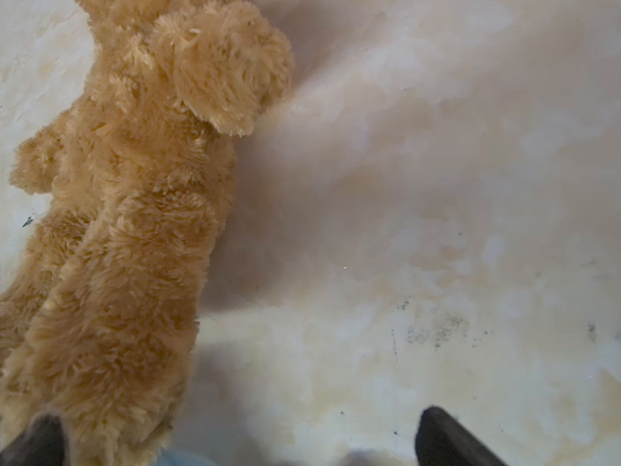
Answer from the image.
The distance from the camera to point (597, 266) is 18.0cm.
The range from the camera to point (360, 31) is 23.1cm.
The estimated depth of point (26, 413) from the camera is 11.8cm.
Between point (291, 152) and point (460, 409), the one closer to the camera is point (460, 409).
